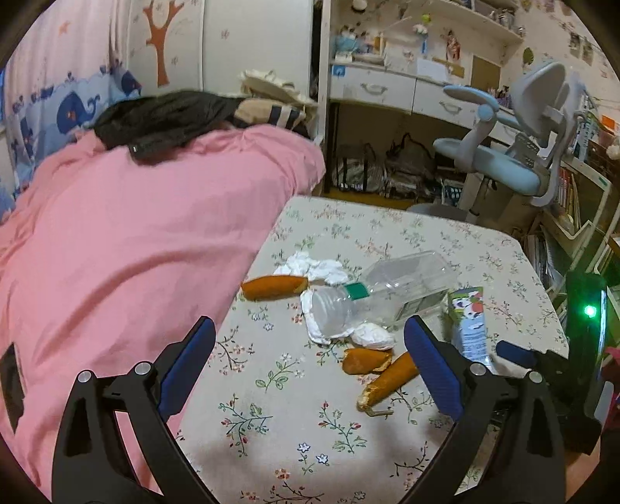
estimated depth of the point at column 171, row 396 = 2.4 inches
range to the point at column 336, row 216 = 15.8 inches
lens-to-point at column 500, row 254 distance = 13.6 inches
